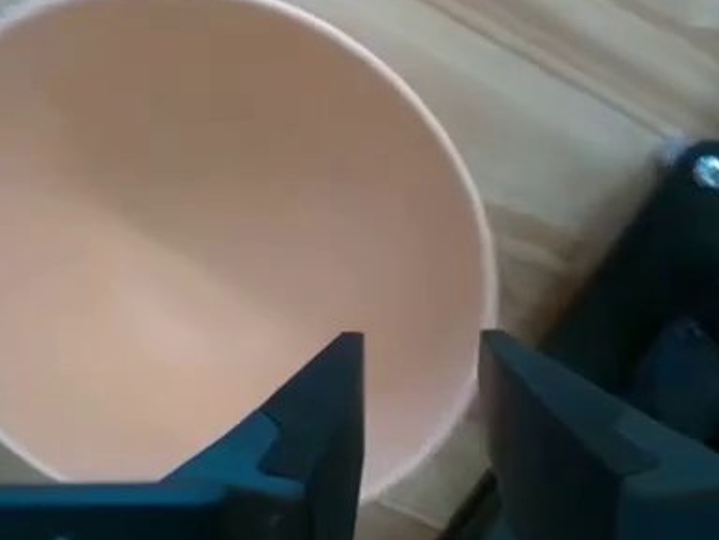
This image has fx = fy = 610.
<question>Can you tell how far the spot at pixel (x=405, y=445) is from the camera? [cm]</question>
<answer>17.4 cm</answer>
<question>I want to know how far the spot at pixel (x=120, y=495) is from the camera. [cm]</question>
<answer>3.6 cm</answer>
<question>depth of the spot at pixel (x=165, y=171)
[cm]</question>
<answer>21.6 cm</answer>
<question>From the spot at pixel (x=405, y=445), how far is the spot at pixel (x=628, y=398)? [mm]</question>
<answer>78 mm</answer>
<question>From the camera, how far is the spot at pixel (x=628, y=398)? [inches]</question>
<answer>7.7 in</answer>
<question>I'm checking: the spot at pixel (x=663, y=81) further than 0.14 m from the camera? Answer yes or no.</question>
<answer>yes</answer>
